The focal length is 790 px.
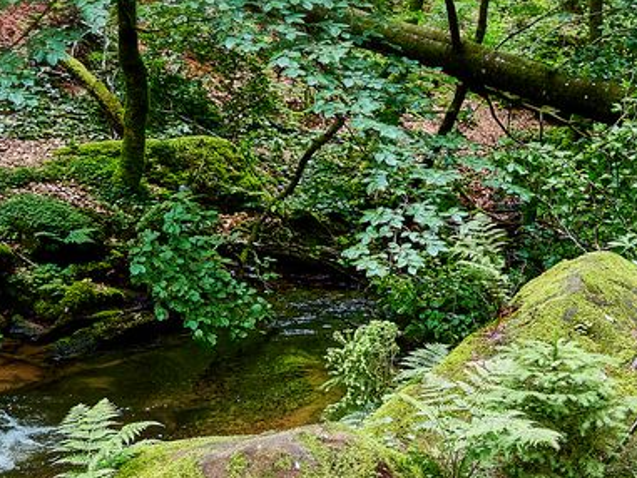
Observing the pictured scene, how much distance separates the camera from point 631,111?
7.96 metres

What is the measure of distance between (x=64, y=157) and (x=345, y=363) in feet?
19.2

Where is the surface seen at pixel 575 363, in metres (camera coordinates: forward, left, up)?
(4.81, -1.62, -0.79)

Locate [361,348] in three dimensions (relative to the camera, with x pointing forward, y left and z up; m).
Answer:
(6.07, -0.35, -0.87)

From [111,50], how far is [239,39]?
17.5ft

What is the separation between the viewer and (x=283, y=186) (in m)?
9.45

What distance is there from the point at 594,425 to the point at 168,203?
4.35 m

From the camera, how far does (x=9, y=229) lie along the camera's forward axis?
8743mm

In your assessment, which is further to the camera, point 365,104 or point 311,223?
point 311,223

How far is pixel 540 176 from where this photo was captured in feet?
25.5

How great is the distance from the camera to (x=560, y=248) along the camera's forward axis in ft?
26.5

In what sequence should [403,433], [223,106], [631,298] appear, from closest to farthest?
[403,433], [631,298], [223,106]

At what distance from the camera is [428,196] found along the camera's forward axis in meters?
6.75

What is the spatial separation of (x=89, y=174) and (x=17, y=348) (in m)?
2.60

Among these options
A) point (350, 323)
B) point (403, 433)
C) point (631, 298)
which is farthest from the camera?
point (350, 323)

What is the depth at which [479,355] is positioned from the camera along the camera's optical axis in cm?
591

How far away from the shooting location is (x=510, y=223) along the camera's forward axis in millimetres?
9774

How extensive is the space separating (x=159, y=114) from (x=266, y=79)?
1.40m

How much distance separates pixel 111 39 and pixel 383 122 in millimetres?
5757

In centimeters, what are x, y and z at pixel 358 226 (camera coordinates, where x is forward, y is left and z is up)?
(843, -44, 11)

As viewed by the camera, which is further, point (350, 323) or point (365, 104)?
point (350, 323)

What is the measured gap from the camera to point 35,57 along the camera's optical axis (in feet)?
18.0
